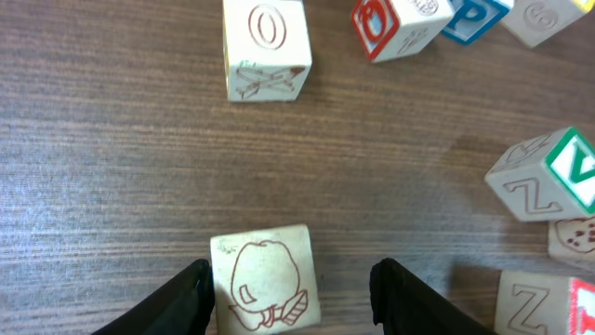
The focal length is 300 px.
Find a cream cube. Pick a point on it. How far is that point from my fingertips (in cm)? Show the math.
Where the fingertips would meet: pixel (295, 275), depth ~ 9.5 cm
Cream cube: pixel (267, 52), depth ~ 11.0 cm
Forward = object depth - fingertip depth = 11.0 - 9.5 = 1.5 cm
Right of the fingertips ~ -1.0 cm
Down from the fingertips ~ -7.6 cm
Distance = sqrt(forward**2 + right**2 + down**2) = sqrt(1.5**2 + (-1.0)**2 + (-7.6)**2) = 7.8 cm
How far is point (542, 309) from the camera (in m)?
0.117
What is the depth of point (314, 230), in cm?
12.7
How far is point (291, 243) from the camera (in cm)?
9.4
